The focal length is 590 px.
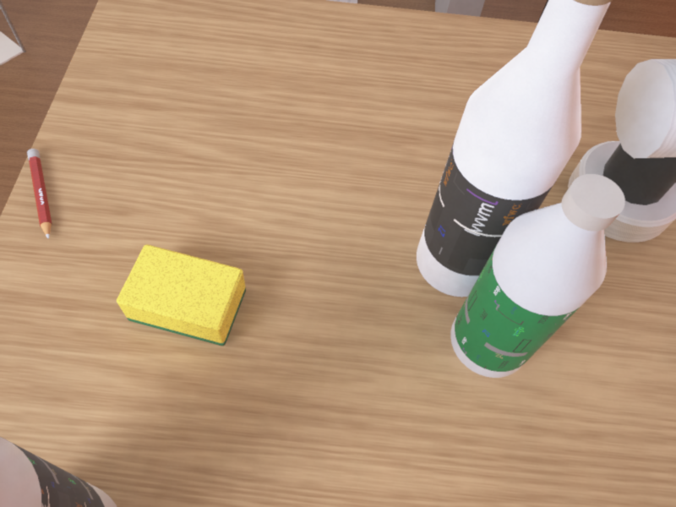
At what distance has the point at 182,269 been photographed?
481 millimetres

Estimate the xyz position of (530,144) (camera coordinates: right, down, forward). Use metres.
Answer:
(0.117, -0.066, 0.357)

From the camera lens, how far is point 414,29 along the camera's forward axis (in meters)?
0.701

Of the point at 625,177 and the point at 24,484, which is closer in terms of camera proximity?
the point at 24,484

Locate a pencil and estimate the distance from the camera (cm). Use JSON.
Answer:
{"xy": [40, 191], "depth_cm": 54.5}

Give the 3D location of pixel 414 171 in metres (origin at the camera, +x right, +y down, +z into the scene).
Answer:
(0.077, -0.082, 0.594)

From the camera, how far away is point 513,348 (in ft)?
1.422

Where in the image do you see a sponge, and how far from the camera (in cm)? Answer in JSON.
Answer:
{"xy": [182, 294], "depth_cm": 47.1}

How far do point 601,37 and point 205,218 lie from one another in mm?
524

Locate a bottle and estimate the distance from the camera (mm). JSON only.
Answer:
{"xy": [536, 278], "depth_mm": 360}

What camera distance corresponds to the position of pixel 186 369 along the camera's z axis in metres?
0.479

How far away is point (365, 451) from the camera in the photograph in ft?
1.491

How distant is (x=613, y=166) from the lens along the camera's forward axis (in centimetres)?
54.2

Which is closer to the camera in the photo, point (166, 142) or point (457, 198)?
point (457, 198)

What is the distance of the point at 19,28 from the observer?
1.829m

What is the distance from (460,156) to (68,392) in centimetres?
34.9

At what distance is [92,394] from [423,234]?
0.301 meters

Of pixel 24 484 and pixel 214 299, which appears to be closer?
pixel 24 484

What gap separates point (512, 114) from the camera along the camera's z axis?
0.352 m

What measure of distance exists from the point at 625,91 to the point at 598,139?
0.458 ft
